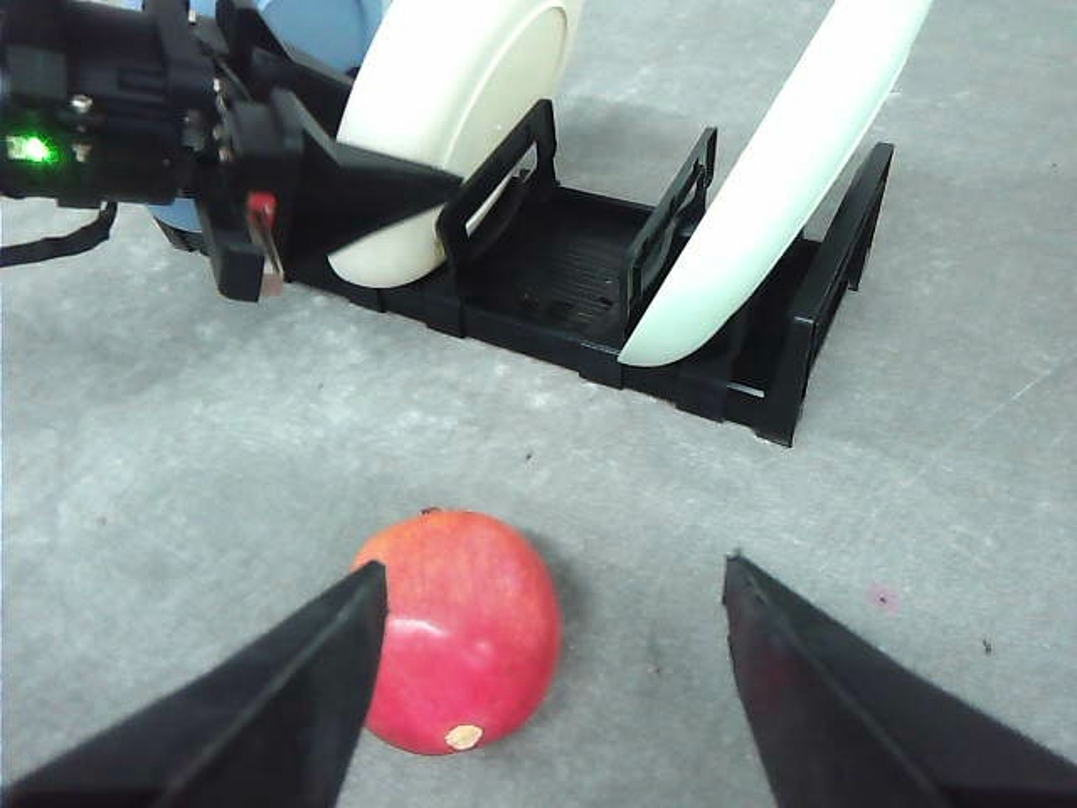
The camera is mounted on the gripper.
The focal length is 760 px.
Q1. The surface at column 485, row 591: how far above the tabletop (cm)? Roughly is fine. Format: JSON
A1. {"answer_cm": 6}

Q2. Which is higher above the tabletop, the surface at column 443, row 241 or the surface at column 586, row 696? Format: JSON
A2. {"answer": "surface at column 443, row 241"}

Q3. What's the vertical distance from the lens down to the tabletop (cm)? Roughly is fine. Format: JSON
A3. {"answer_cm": 29}

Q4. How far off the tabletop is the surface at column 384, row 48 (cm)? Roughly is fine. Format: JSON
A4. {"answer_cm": 16}

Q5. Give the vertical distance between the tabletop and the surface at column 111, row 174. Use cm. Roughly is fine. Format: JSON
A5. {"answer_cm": 15}

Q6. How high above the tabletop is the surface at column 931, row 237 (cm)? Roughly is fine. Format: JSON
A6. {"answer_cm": 0}

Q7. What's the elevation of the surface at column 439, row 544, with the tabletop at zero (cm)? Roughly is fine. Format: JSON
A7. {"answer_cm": 7}

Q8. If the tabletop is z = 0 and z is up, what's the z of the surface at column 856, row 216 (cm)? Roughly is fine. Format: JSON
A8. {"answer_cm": 8}

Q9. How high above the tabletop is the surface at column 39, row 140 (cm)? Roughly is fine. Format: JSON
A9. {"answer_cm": 17}

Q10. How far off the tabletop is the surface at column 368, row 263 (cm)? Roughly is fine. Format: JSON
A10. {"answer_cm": 7}

